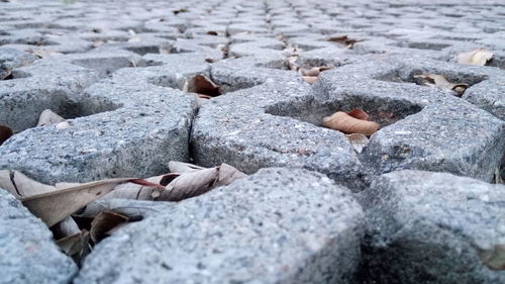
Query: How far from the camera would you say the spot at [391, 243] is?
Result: 32.8 centimeters
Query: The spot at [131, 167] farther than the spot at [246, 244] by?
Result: 9.1 centimeters
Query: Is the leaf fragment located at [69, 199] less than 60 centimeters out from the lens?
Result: yes
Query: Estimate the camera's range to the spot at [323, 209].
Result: 33.1 centimeters
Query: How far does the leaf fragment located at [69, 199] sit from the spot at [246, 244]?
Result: 11.2 centimeters
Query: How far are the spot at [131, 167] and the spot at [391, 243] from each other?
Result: 16.4 centimeters
